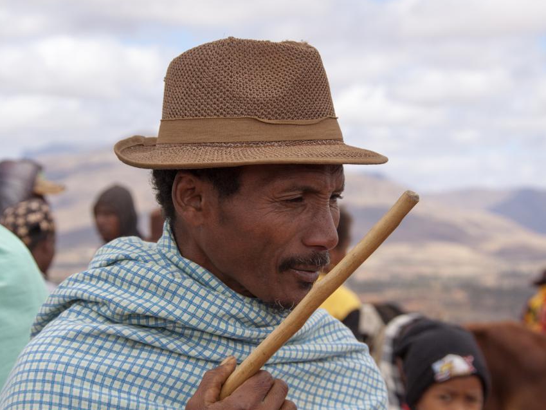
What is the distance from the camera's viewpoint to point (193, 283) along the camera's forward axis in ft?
7.17

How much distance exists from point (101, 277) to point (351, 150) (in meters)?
0.75

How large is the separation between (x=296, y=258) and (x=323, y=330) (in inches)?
19.7

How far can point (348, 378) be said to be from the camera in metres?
2.44

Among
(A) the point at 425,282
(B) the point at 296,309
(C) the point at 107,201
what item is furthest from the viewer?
(A) the point at 425,282

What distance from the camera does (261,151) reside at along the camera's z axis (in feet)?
6.79

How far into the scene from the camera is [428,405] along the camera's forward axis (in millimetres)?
4093

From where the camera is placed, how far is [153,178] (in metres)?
2.44

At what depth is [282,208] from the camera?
6.81 ft

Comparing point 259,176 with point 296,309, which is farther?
point 259,176

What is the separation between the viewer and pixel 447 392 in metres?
4.08

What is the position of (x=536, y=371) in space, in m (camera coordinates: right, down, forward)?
(1.69, 1.07, 5.17)

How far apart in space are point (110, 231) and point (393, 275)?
2378 inches

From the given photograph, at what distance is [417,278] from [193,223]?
5925 cm

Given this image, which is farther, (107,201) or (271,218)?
(107,201)

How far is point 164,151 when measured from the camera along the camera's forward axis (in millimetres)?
2212

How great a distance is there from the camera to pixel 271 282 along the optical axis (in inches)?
82.8

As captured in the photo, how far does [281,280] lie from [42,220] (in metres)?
3.56

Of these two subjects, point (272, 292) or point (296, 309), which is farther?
point (272, 292)

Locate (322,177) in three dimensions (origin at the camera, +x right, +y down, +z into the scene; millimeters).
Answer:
(128, -72, 2103)

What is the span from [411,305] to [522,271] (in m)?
29.2

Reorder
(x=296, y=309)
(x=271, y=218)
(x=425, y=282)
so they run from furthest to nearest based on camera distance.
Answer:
(x=425, y=282), (x=271, y=218), (x=296, y=309)

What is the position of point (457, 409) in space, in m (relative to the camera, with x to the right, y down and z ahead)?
(0.92, 1.02, 4.03)
